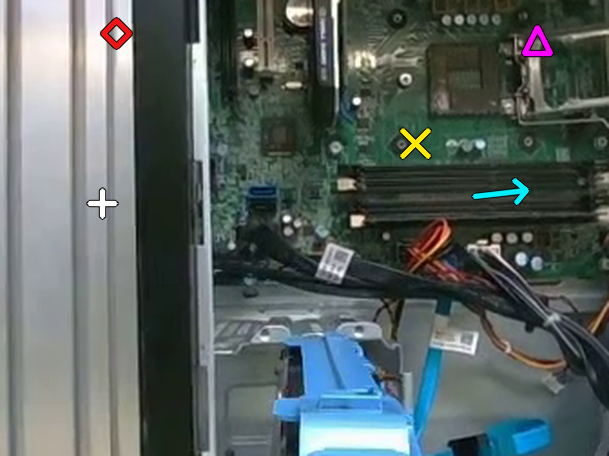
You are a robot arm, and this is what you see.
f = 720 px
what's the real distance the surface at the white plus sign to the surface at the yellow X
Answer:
It's about 19.1 centimetres.
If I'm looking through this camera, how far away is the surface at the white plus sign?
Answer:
It's 43.4 centimetres away.
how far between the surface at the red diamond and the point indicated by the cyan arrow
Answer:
I'd say 26.4 centimetres.
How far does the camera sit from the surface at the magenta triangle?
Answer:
Roughly 42.1 centimetres.
